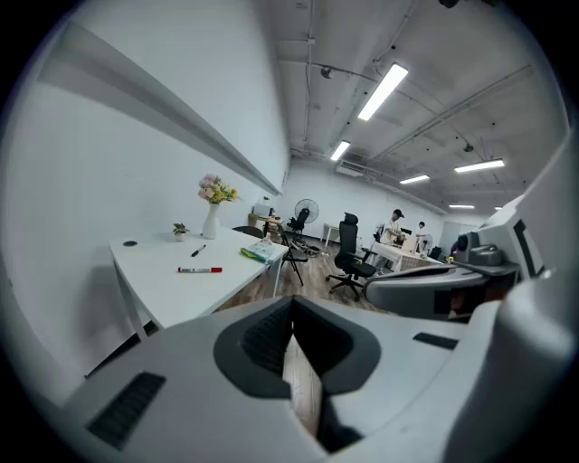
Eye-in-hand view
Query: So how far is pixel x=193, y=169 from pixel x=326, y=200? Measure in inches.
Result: 186.0 in
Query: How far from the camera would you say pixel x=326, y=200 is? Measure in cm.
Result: 502.1 cm
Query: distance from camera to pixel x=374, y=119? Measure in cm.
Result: 212.9 cm
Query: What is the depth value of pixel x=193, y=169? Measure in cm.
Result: 85.6 cm
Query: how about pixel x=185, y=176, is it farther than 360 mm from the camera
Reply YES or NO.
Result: YES
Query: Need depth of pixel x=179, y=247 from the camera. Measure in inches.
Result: 20.0 in
